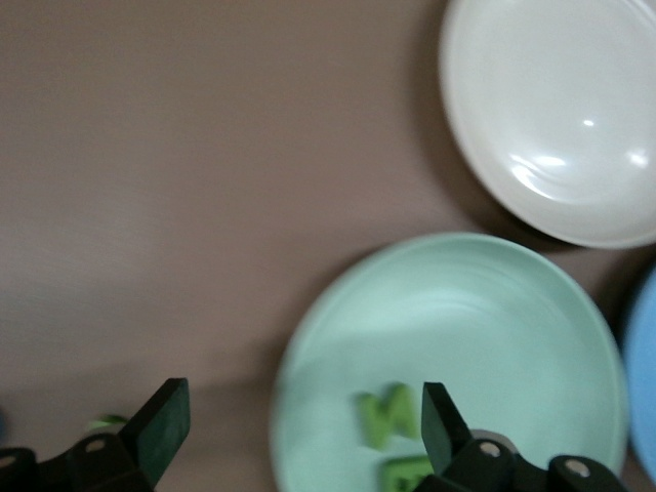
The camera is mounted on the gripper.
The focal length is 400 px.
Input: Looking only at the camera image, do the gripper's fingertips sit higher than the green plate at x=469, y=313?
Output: No.
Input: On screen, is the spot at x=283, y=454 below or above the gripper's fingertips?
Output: The spot at x=283, y=454 appears below the gripper's fingertips in the picture.
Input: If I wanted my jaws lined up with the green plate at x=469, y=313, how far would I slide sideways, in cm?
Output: Maybe 9.2cm right.
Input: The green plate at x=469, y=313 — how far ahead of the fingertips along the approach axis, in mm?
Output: Around 72mm forward.
